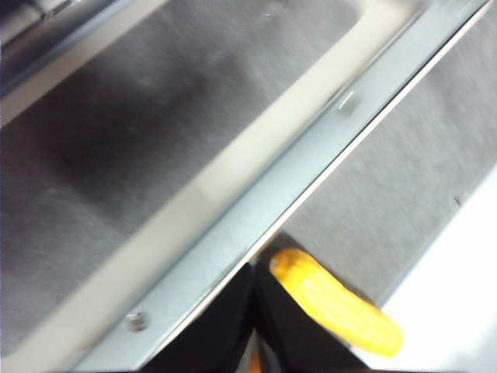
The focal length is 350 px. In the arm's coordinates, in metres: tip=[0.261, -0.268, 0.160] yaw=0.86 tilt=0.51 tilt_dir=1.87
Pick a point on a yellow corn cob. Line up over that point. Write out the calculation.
Yellow corn cob: at (324, 299)
Going straight down, the gripper lands at: (208, 243)
Offset right in the picture ~ 0.082 m
Offset up in the picture ~ -0.040 m
Picture right, in the arm's axes = (cos(yaw), sin(yaw)) = (cos(0.86), sin(0.86)) = (0.652, 0.758)
Picture up, in the arm's axes = (-sin(yaw), cos(yaw)) = (-0.758, 0.652)
Move = offset right * picture right + offset up * picture up = 0.082 * (0.652, 0.758) + (-0.040) * (-0.758, 0.652) = (0.084, 0.036) m
Target = tip + move = (0.261, -0.268) + (0.084, 0.036) = (0.345, -0.232) m
Distance to move = sqrt(0.084**2 + 0.036**2) = 0.091 m
Lined up to begin with (within 0.02 m)? 0.091 >= 0.02, so no
